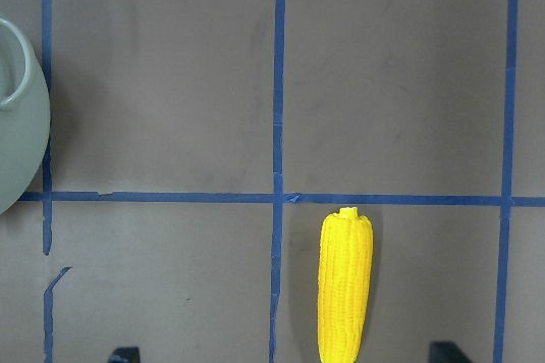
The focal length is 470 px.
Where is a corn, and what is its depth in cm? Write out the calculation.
Position in the image: (347, 235)
Endpoints: (318, 298), (366, 301)
Apparent size = sqrt((366 - 318)^2 + (301 - 298)^2) = 48 px
Actual size ≈ 4.6 cm
Depth = focal length * actual size / apparent size = 470 * 4.6 / 48 = 45.0 cm
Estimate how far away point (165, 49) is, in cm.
49.0
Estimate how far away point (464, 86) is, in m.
0.48
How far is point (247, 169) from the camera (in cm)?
49.5
